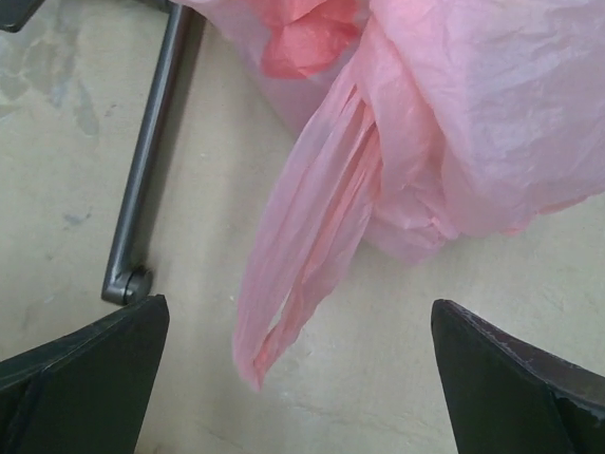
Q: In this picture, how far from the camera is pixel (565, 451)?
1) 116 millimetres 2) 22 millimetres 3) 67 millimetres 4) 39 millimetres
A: 3
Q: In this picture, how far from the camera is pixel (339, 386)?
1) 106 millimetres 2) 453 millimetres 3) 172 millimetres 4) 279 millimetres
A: 4
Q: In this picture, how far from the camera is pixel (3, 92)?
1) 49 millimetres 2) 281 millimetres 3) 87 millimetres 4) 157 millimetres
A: 2
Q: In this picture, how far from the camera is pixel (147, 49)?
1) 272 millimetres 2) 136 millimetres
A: 1
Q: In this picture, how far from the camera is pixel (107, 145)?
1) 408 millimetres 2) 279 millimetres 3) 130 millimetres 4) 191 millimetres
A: 2
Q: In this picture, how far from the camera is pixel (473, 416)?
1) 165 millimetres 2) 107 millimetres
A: 2
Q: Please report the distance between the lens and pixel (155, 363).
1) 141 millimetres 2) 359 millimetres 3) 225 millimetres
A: 1
